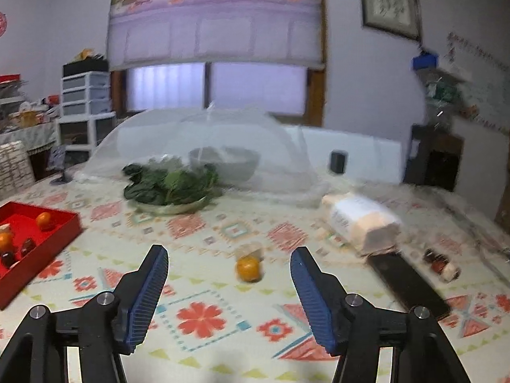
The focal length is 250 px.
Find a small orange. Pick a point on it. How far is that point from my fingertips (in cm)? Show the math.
Where the fingertips would meet: at (229, 253), depth ≈ 12.9 cm
Small orange: at (248, 266), depth ≈ 28.9 cm
Forward = object depth − fingertip depth = 28.9 − 12.9 = 16.0 cm
Right of the fingertips ≈ 2.4 cm
Down from the fingertips ≈ 6.2 cm
Distance = √(forward² + right² + down²) = √(16.0² + 2.4² + 6.2²) = 17.3 cm
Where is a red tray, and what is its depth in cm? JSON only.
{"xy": [43, 250], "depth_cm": 27.8}
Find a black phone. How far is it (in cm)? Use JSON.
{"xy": [411, 290], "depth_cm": 24.0}
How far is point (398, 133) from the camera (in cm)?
133.5
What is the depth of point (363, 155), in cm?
92.7
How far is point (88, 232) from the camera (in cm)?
38.4
